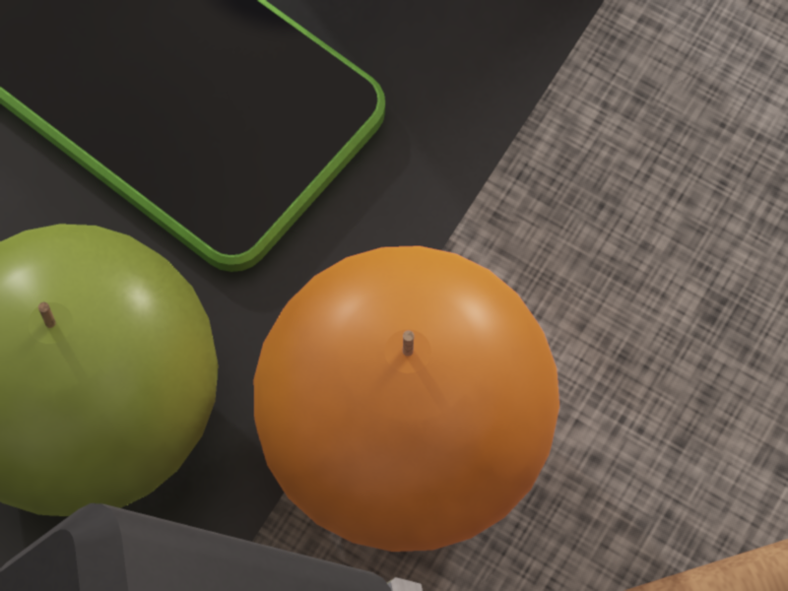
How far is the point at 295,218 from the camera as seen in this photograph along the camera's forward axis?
0.546m

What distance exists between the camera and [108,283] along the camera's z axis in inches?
18.66

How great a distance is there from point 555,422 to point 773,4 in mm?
159

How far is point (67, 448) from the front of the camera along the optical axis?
467mm

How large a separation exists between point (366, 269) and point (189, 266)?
8.2cm

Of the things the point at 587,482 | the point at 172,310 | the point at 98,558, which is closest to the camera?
the point at 98,558

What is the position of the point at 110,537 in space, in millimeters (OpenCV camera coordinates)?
(-33, 29, 238)

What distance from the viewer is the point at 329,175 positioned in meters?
0.547

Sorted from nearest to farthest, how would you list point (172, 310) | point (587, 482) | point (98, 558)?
point (98, 558)
point (172, 310)
point (587, 482)

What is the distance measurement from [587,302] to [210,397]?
11.0 centimetres

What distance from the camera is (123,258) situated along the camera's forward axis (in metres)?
0.481

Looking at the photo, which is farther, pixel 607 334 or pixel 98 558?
pixel 607 334

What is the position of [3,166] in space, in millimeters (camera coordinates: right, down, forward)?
(-107, -35, 554)

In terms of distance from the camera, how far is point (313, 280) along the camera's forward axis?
0.488 meters

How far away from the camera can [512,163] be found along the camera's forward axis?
555 mm

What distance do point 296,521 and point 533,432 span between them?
7.7 cm

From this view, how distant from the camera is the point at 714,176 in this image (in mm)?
554

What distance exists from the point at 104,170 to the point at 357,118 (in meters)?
0.070

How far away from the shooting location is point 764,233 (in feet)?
1.798

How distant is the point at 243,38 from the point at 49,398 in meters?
0.140

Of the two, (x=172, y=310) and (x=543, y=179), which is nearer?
(x=172, y=310)

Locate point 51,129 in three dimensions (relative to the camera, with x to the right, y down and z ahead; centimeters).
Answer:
(-9.3, -4.5, 55.0)
